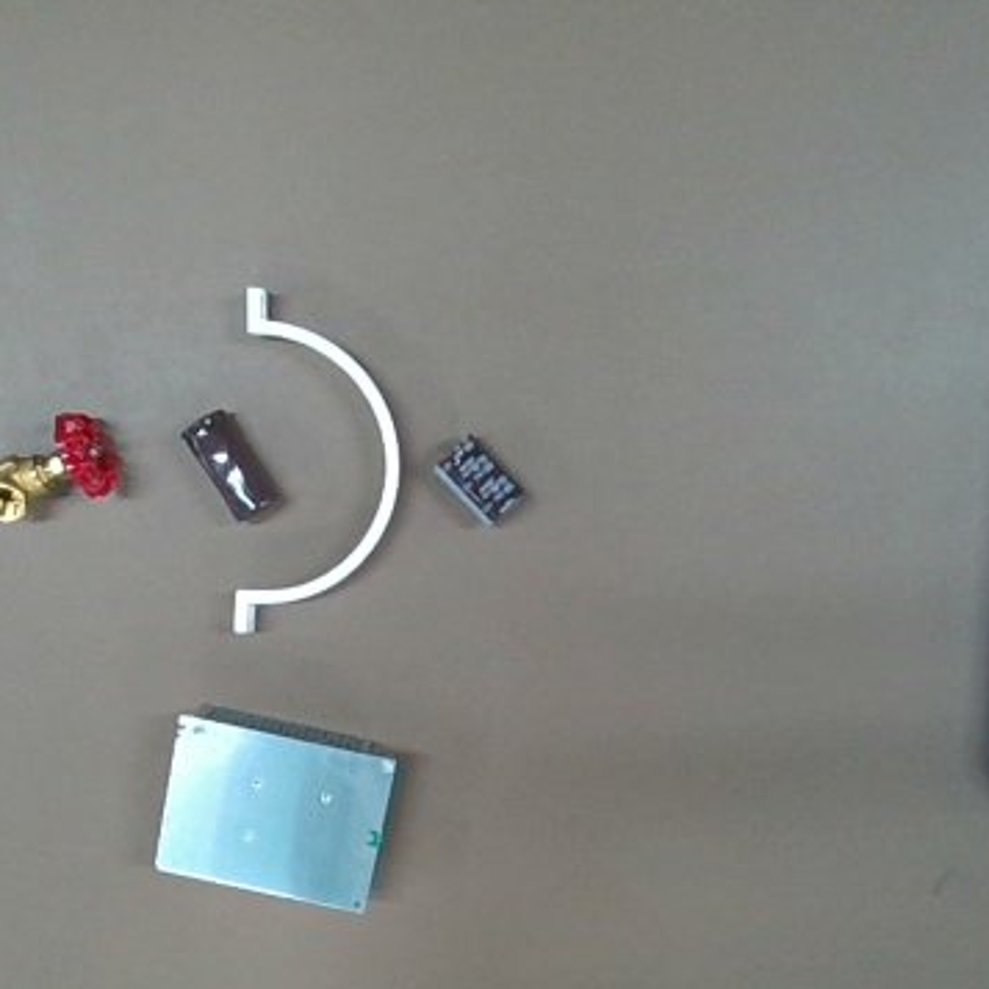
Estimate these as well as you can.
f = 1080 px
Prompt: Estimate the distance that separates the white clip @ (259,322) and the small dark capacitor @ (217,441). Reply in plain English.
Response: About 0.071 meters apart.

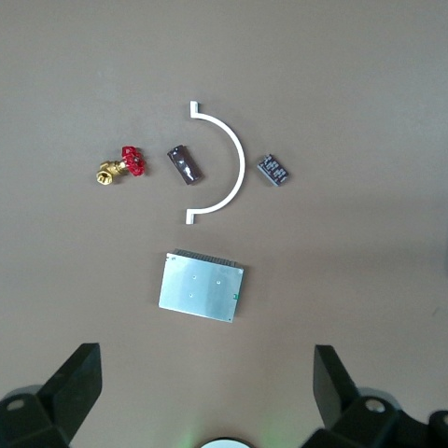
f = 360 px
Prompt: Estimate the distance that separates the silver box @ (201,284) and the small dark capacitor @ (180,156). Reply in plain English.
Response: About 0.213 meters apart.

